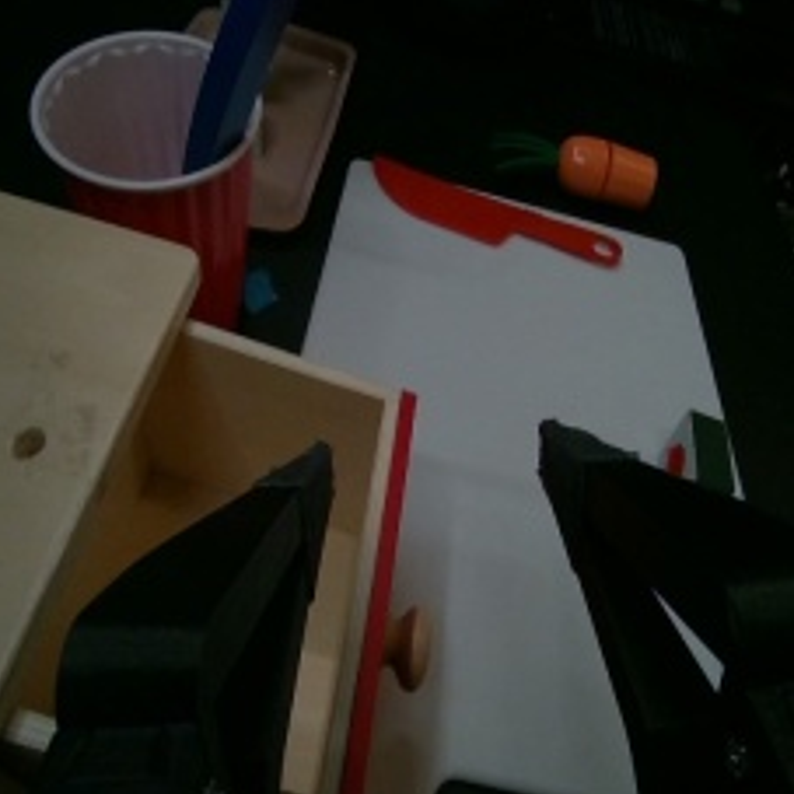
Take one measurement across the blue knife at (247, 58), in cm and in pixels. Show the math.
Real span ≈ 2.0 cm
Edges: (214, 45), (266, 66)
Apparent span = √((266 − 214)² + (66 − 45)²) = 56 px
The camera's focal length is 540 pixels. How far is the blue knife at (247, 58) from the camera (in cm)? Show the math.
Distance from the camera = focal length × real span ÷ apparent span = 540 × 2.0 ÷ 56 = 19.3 cm
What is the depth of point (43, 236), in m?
0.189
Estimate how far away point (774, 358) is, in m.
0.378
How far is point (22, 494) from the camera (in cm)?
14.4
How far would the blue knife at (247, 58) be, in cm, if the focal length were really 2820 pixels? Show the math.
Distance from the camera = focal length × real span ÷ apparent span = 2820 × 2.0 ÷ 56 = 100.7 cm
